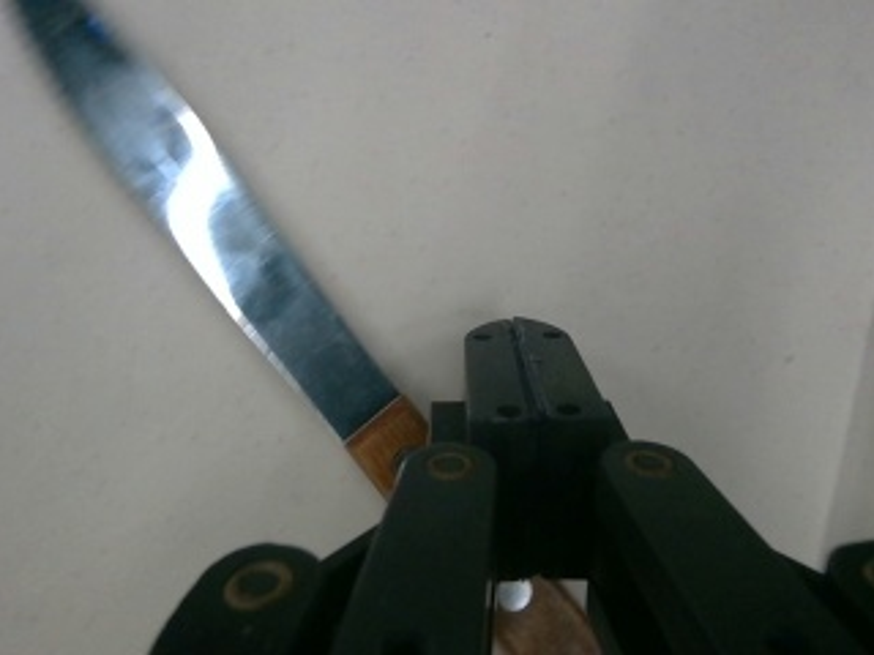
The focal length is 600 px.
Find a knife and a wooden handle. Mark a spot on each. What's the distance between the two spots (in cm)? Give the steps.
Knife: at (148, 135), depth ≈ 10.8 cm
Wooden handle: at (394, 432), depth ≈ 10.6 cm
Offset in the image plane ≈ 7.1 cm
Depth offset = 10.8 - 10.6 = 0.2 cm
Straight-line distance = √(offset in the image plane² + depth offset²) = √(7.1² + 0.2²) = 7.1 cm
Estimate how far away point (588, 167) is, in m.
0.125
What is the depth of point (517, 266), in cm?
11.9
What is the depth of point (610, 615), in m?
0.071
